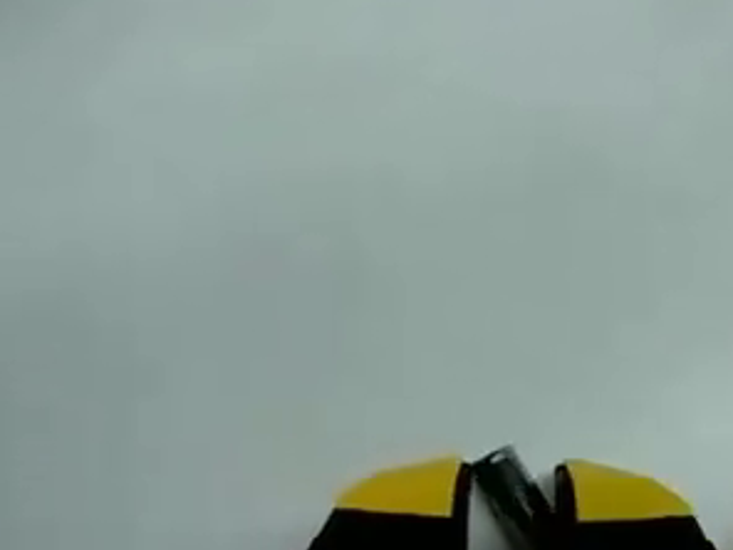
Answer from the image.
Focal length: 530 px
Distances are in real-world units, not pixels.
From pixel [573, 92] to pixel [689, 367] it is 5.6 inches.
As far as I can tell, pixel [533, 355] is 5.7 inches from the camera.
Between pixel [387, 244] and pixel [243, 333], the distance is 2.2 inches.
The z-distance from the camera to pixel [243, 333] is 6.3 inches.
